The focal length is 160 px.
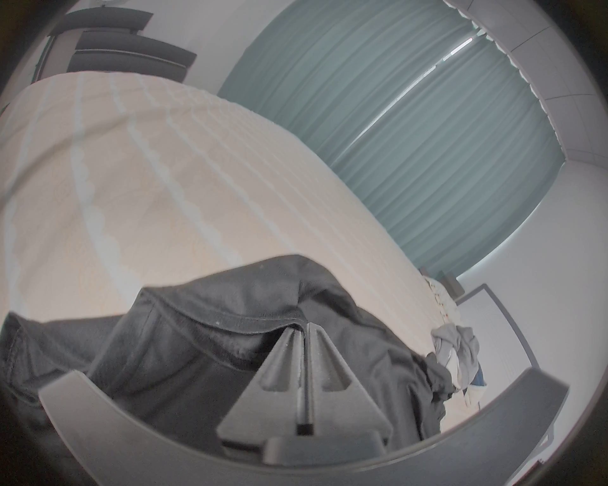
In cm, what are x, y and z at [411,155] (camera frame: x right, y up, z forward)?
(89.0, 71.8, 109.6)

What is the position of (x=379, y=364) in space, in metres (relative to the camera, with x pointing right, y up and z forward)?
(0.082, -0.131, 0.141)

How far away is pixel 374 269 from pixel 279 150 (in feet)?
1.421

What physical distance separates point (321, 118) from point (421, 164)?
93.9cm

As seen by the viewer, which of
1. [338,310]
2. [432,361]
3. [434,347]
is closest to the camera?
[338,310]

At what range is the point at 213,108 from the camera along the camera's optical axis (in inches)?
12.86

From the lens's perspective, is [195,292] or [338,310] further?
[338,310]

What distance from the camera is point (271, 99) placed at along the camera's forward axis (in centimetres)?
126.5

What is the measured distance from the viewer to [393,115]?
1.017 m

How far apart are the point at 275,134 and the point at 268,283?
700 mm

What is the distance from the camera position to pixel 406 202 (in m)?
1.257

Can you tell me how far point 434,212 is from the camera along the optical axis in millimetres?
1192

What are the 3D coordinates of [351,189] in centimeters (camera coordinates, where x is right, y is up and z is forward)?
(43.1, 47.5, 138.0)

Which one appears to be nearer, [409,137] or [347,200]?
[347,200]

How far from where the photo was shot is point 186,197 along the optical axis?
130mm

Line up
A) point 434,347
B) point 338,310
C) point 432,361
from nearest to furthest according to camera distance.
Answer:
point 338,310 < point 432,361 < point 434,347

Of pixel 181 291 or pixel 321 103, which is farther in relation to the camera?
pixel 321 103

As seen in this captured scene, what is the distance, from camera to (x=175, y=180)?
0.131 metres

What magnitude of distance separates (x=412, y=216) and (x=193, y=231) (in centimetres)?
158.5

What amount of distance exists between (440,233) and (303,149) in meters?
1.391

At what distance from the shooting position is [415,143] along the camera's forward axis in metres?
1.048

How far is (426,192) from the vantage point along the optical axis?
1.163 meters

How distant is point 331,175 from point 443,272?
153.2 cm
